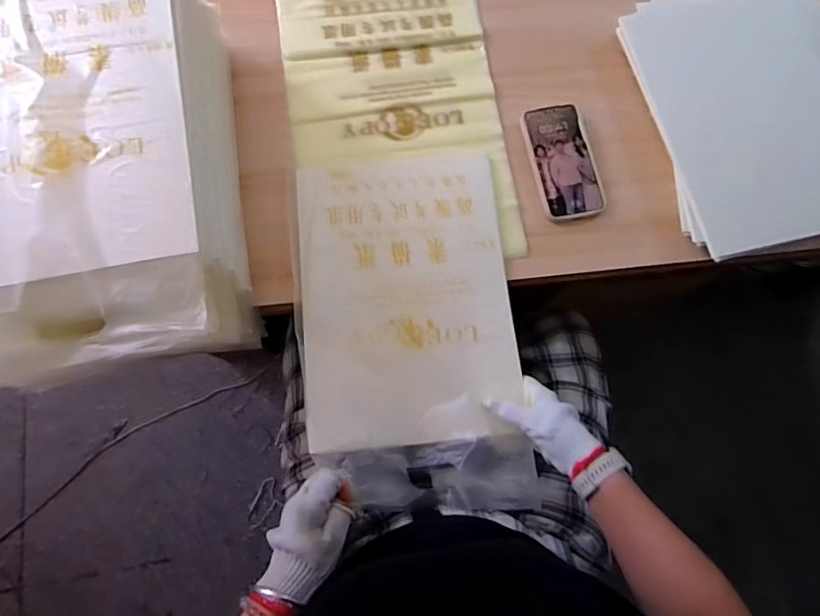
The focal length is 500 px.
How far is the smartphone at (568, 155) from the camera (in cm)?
68.5
